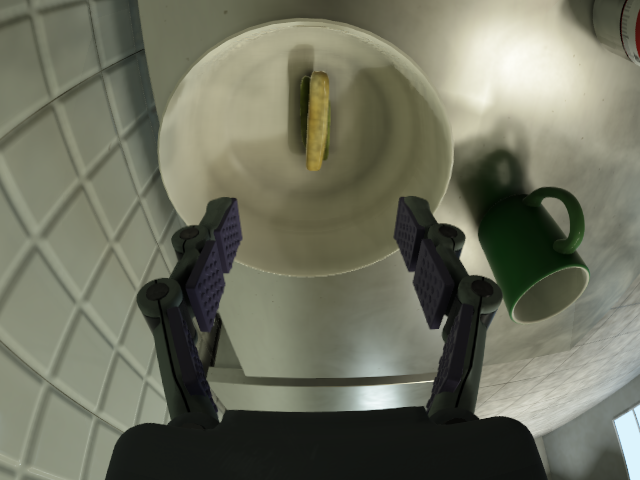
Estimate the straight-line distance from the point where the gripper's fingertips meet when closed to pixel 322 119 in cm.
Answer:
9.4

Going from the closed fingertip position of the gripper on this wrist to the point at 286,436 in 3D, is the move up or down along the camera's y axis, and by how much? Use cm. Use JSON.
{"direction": "down", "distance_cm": 3.6}

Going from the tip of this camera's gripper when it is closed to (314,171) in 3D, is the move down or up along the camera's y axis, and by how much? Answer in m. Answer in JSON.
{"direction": "up", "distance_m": 0.050}

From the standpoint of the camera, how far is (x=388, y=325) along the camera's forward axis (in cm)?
41.1

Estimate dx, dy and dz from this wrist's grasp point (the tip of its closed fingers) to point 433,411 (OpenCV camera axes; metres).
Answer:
(0.028, 0.045, -0.071)

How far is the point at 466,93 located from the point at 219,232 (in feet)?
0.649

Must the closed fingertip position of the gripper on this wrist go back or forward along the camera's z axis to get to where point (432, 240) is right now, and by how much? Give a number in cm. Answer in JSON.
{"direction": "back", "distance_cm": 2.3}

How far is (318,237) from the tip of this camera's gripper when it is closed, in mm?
116

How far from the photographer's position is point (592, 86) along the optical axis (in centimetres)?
18.8

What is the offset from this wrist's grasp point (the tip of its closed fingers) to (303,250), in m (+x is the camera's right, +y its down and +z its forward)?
(-0.012, 0.011, 0.108)

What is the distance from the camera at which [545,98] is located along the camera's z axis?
0.202 m

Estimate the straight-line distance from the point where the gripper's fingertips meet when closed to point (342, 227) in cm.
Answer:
11.8

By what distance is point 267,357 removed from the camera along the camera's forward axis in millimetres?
471

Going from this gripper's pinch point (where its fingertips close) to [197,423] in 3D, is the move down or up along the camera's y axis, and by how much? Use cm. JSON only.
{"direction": "down", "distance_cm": 4.1}

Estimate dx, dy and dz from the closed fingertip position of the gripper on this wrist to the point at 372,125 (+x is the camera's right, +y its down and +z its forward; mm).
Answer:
(38, -79, 85)

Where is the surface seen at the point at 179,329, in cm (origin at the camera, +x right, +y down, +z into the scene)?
(-3.8, 2.4, 8.1)

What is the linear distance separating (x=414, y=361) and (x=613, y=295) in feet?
1.246

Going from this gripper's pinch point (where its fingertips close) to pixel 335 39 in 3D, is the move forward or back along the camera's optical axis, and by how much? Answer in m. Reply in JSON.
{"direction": "forward", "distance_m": 0.032}

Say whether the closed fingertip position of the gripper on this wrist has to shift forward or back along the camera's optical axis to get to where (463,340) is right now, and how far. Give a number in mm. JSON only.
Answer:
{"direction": "back", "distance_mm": 62}

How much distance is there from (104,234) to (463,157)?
0.406m
